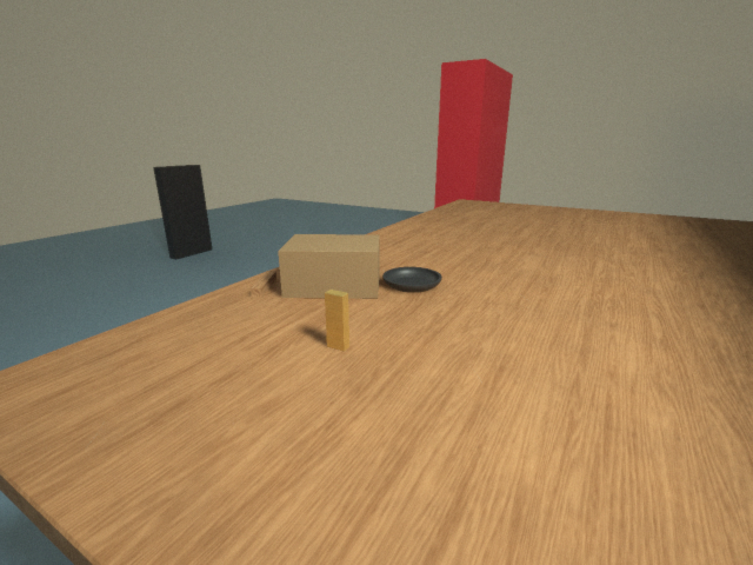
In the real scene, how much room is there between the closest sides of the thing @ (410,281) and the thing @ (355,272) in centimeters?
0.6 centimeters
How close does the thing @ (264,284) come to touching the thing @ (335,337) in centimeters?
19.0 centimeters
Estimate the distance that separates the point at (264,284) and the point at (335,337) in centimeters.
22.2 centimeters
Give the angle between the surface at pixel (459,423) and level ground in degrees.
0°
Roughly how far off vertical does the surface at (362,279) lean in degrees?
0°
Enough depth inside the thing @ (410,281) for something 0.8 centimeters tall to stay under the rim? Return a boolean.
true
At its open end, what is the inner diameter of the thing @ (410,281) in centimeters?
8.9 centimeters
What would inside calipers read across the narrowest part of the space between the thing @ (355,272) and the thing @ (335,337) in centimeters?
13.8 centimeters
